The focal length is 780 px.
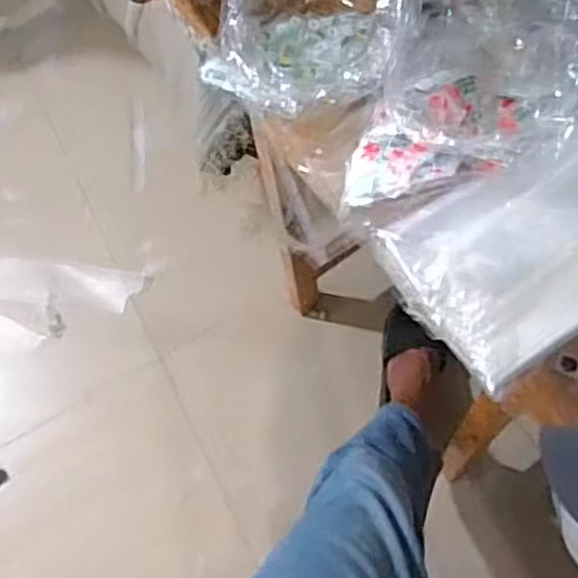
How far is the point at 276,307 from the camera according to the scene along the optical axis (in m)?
1.423

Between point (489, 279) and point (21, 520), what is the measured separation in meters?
1.038

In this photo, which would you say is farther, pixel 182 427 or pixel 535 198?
pixel 182 427

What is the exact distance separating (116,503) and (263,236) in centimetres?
51.8

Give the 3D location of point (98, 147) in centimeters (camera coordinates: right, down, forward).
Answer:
(-38.0, -28.7, 154.7)

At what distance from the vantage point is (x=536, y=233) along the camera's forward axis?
1.988 ft

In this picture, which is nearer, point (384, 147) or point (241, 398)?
point (384, 147)

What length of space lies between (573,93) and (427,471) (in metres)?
0.563

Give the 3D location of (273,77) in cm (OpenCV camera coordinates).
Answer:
(-1.4, -18.5, 65.8)

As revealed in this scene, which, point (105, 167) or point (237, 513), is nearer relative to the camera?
point (237, 513)

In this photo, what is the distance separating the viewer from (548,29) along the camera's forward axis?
0.649 metres

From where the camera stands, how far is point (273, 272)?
1431 millimetres

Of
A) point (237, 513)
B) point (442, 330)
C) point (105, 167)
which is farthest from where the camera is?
point (105, 167)

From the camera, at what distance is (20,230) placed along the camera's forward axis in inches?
59.73

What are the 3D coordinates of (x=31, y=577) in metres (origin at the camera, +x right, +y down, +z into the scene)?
(-0.406, 0.445, 1.329)

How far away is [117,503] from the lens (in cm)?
136.8

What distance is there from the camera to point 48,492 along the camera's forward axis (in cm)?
137.2

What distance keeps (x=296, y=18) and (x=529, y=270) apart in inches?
12.56

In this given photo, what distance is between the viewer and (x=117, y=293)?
1.465m

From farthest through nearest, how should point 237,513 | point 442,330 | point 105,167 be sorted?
point 105,167 > point 237,513 > point 442,330

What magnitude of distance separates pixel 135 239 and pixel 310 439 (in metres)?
0.499

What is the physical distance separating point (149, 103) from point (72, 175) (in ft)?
0.688

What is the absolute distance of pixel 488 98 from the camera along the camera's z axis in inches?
25.90
